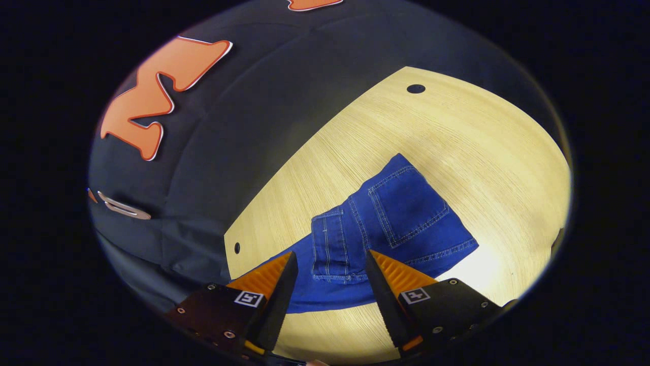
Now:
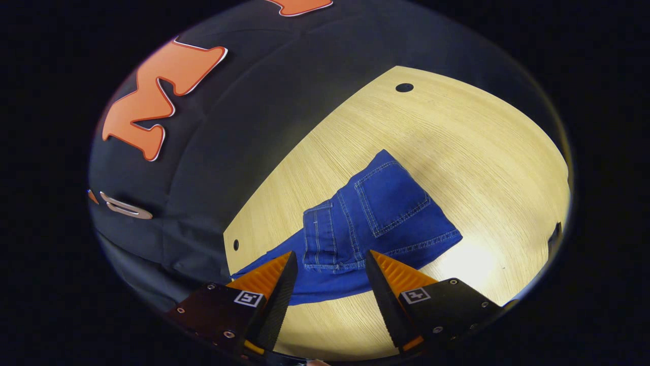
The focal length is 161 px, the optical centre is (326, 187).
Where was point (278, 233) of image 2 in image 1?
[282, 238]
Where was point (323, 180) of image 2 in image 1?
[331, 184]
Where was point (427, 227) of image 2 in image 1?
[445, 237]
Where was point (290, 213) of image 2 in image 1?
[295, 218]
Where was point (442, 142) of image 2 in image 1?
[458, 146]
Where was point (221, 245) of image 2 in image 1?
[221, 247]
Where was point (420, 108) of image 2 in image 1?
[433, 111]
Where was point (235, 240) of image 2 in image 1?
[237, 243]
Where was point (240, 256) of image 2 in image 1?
[241, 260]
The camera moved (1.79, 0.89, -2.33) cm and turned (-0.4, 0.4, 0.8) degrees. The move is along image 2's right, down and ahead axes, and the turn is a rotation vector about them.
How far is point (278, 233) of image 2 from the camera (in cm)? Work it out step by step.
In image 1: (282, 238)
Lens distortion: too large to triangulate
Depth by eye ≈ 43.1 cm
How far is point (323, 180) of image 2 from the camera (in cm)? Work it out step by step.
In image 1: (331, 184)
Lens distortion: small
Corrected for the turn = (331, 184) rotated by (0.4, -0.4, -0.8) degrees = (330, 183)
Shift in x = 330 - 323 = 7 px, too small to triangulate
Depth by eye ≈ 39.9 cm
